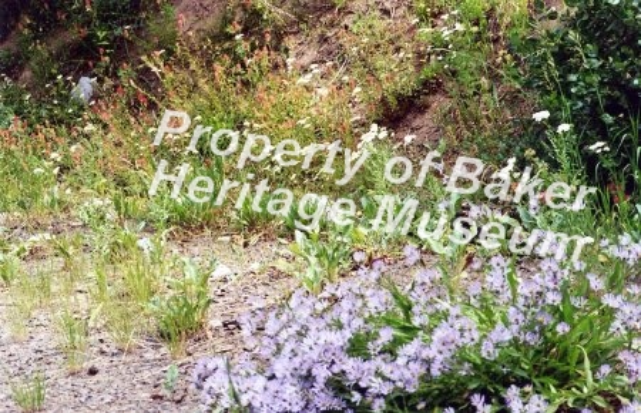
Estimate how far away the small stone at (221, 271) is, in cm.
473.0
